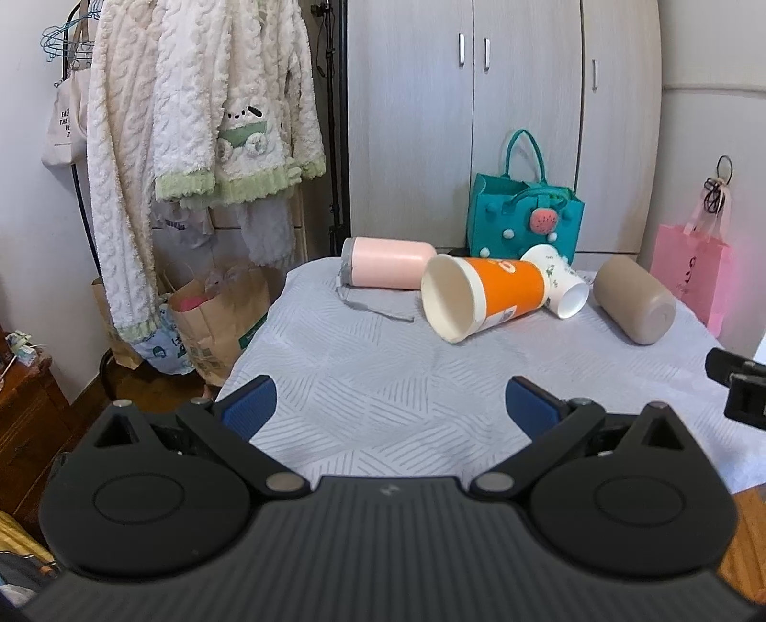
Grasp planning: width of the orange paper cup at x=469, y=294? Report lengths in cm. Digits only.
7.3
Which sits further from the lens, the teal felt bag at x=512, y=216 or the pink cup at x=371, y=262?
teal felt bag
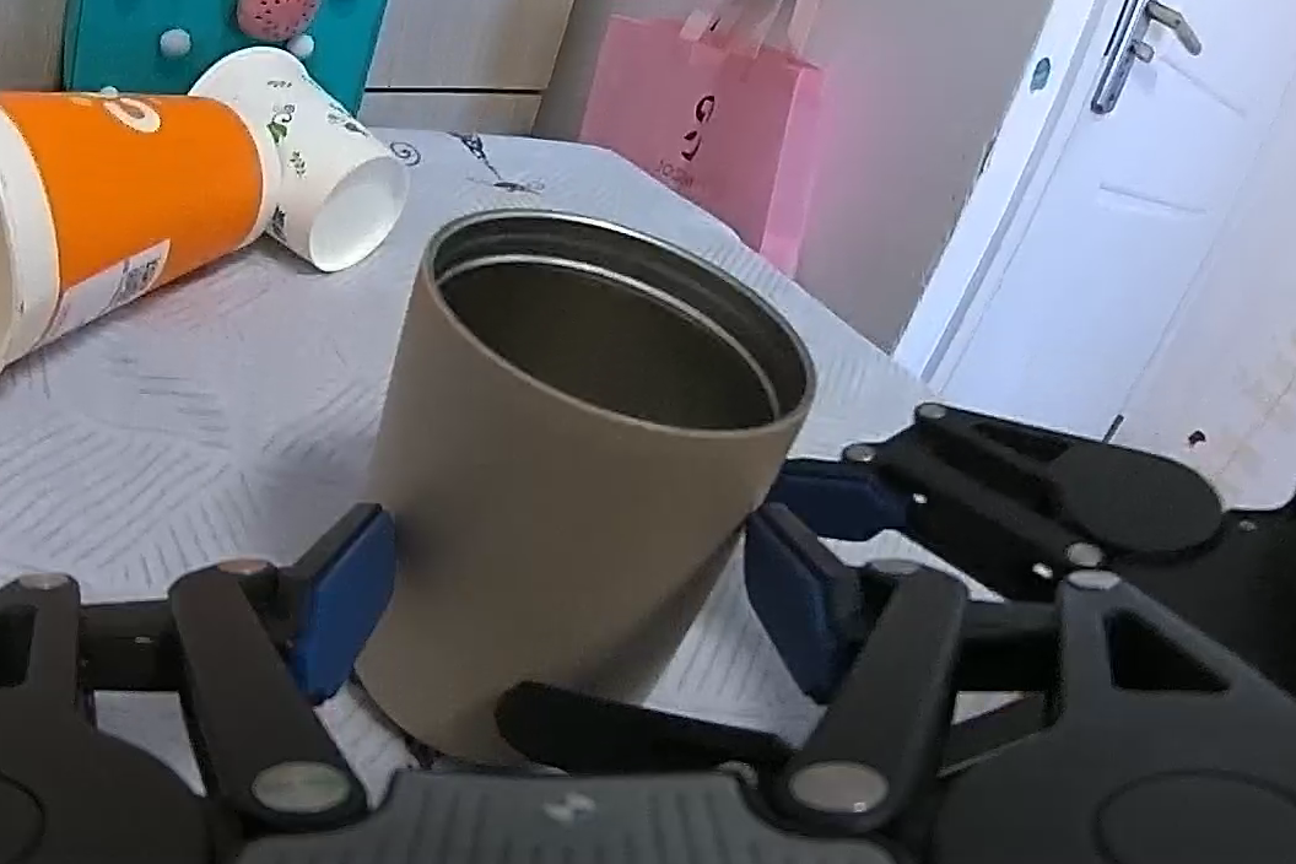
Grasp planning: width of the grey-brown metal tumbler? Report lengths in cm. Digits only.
6.2
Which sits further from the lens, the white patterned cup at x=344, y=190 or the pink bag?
pink bag
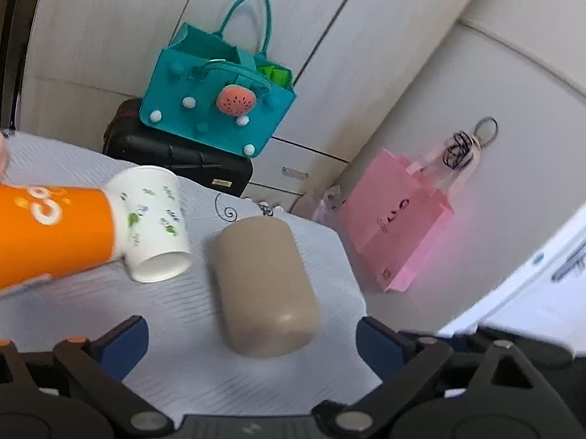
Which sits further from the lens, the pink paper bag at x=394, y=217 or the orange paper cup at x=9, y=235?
pink paper bag
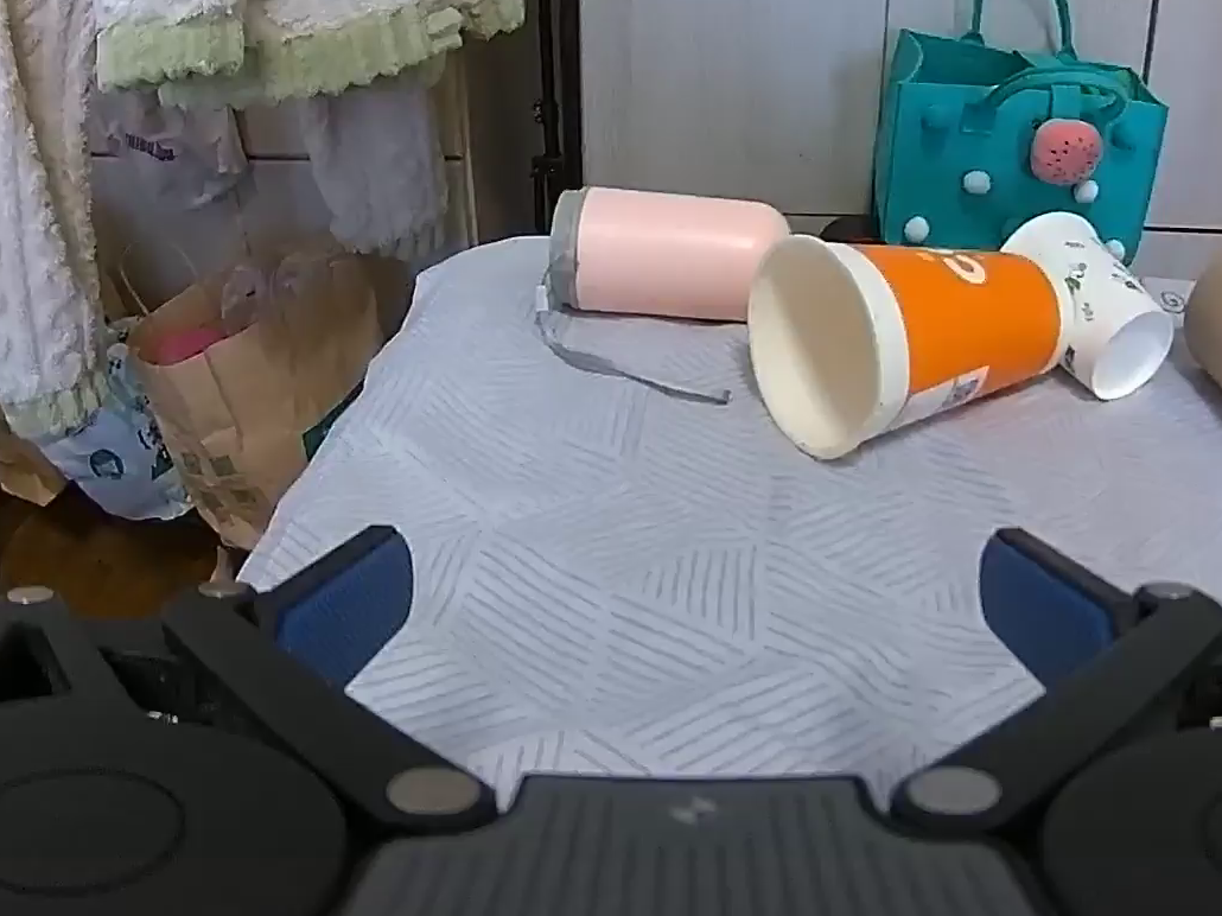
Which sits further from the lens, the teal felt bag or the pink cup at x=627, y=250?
teal felt bag
